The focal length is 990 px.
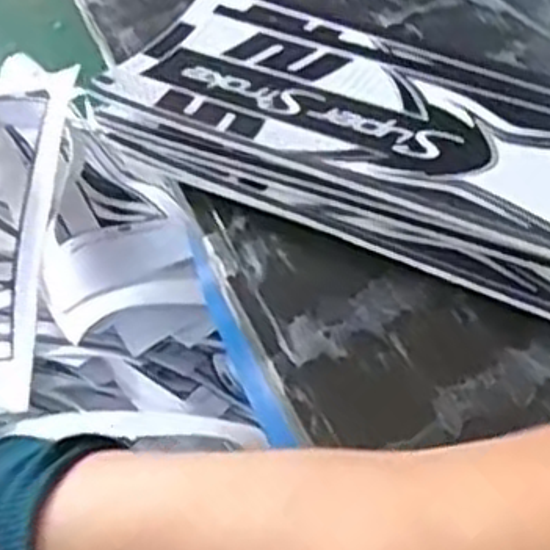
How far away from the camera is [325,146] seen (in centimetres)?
39.8

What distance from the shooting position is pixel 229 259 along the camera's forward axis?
1.249 ft

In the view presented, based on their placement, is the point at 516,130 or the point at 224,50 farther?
the point at 224,50

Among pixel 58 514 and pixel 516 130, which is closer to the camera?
pixel 58 514

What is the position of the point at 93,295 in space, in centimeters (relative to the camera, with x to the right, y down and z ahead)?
(-12.9, 1.6, 72.1)

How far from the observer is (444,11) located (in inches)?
19.42

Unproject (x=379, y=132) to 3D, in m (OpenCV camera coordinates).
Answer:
(0.042, -0.056, 0.401)

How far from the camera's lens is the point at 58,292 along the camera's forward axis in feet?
2.378

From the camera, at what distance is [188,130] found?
16.56 inches

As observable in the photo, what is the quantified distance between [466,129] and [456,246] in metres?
0.060

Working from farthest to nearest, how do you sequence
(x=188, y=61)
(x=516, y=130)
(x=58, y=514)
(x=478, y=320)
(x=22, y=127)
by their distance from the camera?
1. (x=22, y=127)
2. (x=188, y=61)
3. (x=516, y=130)
4. (x=478, y=320)
5. (x=58, y=514)

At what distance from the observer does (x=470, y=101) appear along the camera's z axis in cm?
40.7

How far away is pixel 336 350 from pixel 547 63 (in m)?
0.193

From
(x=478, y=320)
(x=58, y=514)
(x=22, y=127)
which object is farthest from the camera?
(x=22, y=127)

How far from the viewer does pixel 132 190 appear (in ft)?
2.765

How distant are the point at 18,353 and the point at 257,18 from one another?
0.357 meters

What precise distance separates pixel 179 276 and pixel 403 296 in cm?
38.4

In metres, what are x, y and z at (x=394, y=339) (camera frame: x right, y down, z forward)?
(0.041, 0.022, 0.337)

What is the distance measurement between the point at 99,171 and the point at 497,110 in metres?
0.494

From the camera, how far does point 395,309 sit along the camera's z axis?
0.347m

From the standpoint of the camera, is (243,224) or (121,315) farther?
(121,315)

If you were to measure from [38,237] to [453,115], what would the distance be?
409 mm

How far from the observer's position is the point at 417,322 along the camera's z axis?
0.342m
